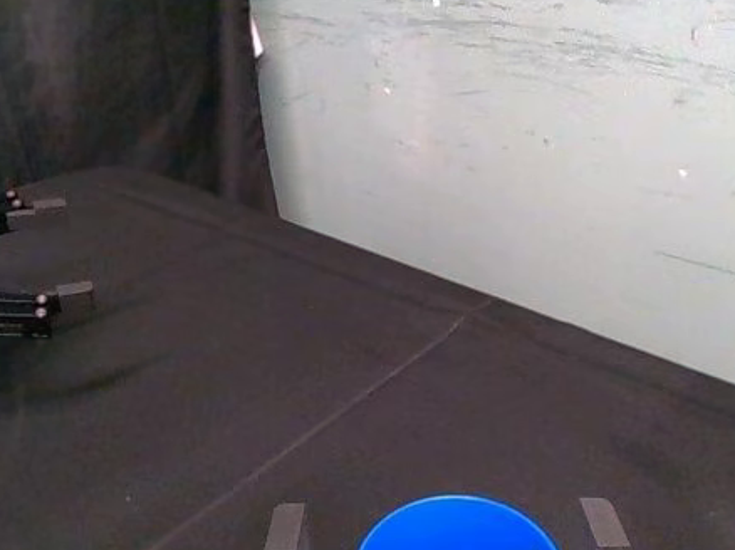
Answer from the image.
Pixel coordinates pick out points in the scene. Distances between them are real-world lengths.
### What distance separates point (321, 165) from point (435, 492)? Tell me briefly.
About 74.4 centimetres apart.

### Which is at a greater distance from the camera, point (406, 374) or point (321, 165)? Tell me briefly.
My answer is point (321, 165).

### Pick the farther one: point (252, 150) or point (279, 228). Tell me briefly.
That would be point (252, 150).

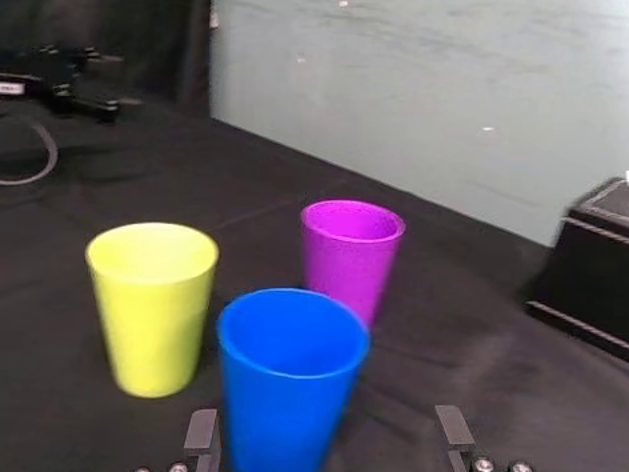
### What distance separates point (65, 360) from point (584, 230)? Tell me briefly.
About 35.5 centimetres apart.

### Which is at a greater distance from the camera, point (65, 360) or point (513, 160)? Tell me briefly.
My answer is point (513, 160).

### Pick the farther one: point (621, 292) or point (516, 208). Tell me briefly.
That would be point (516, 208).

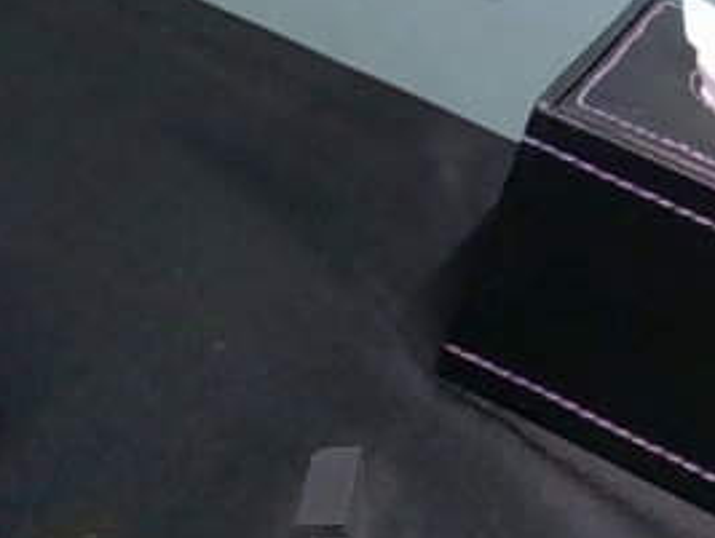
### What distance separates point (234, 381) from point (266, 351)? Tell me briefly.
About 1.6 centimetres apart.

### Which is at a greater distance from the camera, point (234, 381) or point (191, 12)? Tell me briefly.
My answer is point (191, 12).

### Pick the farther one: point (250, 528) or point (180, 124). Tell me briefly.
That would be point (180, 124).

